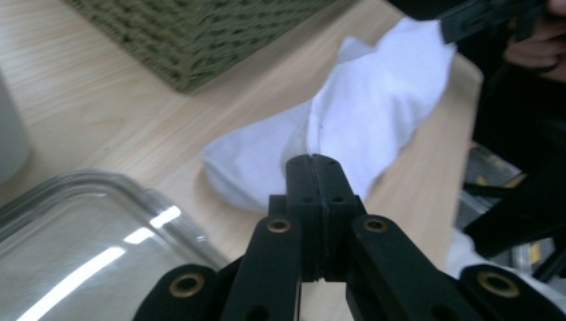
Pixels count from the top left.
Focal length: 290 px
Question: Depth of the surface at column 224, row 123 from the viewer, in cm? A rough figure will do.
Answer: Maybe 21 centimeters.

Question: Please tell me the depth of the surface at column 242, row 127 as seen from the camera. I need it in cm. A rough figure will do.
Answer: I'd say 21 centimeters.

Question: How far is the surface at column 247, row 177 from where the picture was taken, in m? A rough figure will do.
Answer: 0.19 meters, roughly.

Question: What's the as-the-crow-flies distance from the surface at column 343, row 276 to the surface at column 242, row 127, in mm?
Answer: About 152 millimeters apart.

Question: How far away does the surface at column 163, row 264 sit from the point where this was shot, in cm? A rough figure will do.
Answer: 15 centimeters.

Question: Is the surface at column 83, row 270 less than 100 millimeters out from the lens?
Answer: No

